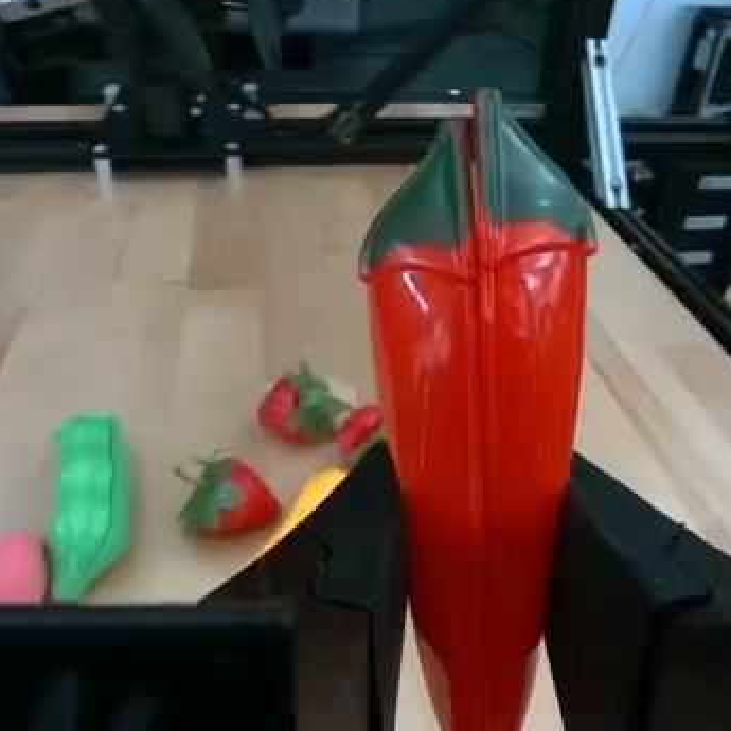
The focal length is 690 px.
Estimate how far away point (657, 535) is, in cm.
7.3
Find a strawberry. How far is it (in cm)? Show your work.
Pixel: (234, 507)
Endpoints: (211, 455), (238, 535)
Apparent size = √((238 - 211)² + (535 - 455)²) = 84 px
Physical size ≈ 3.5 cm
Distance from the camera = focal length × physical size / apparent size = 690 × 3.5 / 84 = 28.8 cm
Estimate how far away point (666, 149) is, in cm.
67.2
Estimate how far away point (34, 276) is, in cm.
44.2
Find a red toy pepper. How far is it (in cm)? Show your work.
Pixel: (477, 246)
Endpoints: (379, 401), (573, 422)
Apparent size = √((573 - 379)² + (422 - 401)²) = 195 px
Physical size ≈ 2.4 cm
Distance from the camera = focal length × physical size / apparent size = 690 × 2.4 / 195 = 8.5 cm
